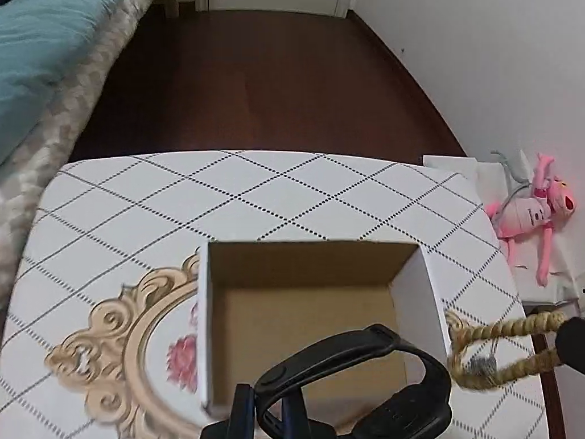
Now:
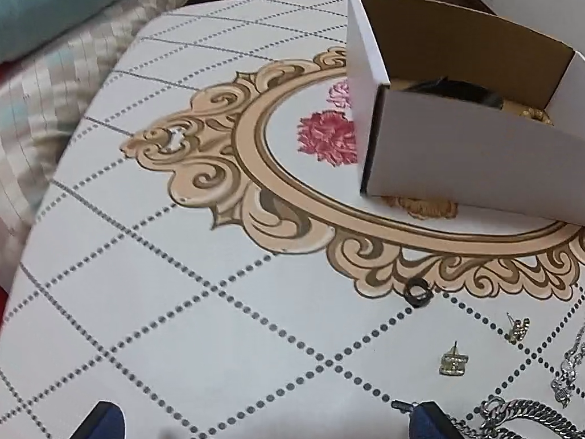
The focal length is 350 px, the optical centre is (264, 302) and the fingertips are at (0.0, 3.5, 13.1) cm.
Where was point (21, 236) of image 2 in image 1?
out of view
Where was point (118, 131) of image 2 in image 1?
[39, 342]
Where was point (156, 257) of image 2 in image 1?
out of view
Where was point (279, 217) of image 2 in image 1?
[157, 436]
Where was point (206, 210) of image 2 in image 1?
[113, 428]
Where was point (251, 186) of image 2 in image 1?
[138, 410]
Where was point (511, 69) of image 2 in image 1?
[354, 267]
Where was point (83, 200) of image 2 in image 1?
[29, 408]
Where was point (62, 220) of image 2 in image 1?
[16, 421]
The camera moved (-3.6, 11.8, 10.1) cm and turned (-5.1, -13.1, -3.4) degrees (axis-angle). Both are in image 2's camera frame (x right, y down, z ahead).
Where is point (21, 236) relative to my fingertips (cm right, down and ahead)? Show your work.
In image 1: out of view, so can't triangulate
Estimated depth ~ 22.2 cm
Right of the camera ~ -19.0 cm
Down from the camera ~ -5.2 cm
Offset = (right, down, depth) - fingertips = (-19.0, -5.2, 22.2) - (0.0, 3.5, 13.1) = (-19.0, -8.7, 9.1) cm
Would the fingertips close on that exact spot? no
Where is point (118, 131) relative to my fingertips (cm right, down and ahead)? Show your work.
In image 1: (39, 342)
Lens distortion: too large to triangulate
Estimated depth ~ 20.6 cm
Right of the camera ~ -10.2 cm
Down from the camera ~ -11.8 cm
Offset = (right, down, depth) - fingertips = (-10.2, -11.8, 20.6) - (0.0, 3.5, 13.1) = (-10.2, -15.3, 7.5) cm
Would the fingertips close on that exact spot? no
